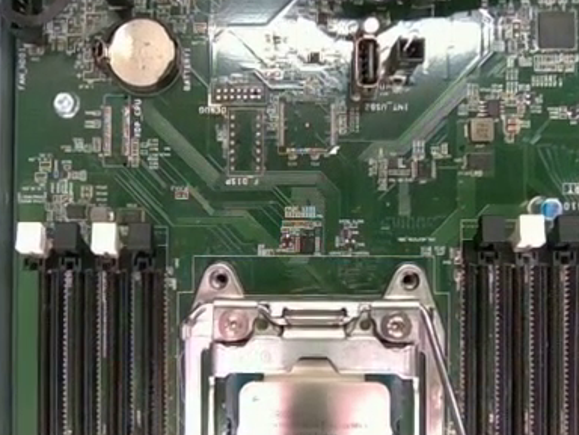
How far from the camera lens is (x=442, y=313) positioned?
0.175m

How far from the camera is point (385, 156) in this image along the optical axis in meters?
0.178

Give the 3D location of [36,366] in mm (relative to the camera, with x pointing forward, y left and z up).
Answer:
(173, 74, -44)

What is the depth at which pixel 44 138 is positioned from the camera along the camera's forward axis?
178mm

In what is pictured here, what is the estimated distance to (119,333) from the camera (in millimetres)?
173

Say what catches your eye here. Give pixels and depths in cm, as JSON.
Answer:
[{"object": "green circuit board", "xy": [281, 186], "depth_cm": 17.8}, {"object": "cpu cover", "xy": [416, 405], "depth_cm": 17.1}]

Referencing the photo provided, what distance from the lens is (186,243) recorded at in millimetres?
177

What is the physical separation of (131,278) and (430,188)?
0.300ft

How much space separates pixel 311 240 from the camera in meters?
0.177

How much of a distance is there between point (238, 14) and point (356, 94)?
4.3 cm

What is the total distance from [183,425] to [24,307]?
58 millimetres

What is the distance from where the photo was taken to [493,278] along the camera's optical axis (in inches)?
6.82

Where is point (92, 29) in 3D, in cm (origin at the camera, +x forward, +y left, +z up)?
(17.9, 5.9, 5.7)

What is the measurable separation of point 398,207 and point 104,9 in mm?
106

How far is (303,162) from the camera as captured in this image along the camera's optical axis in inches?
7.00
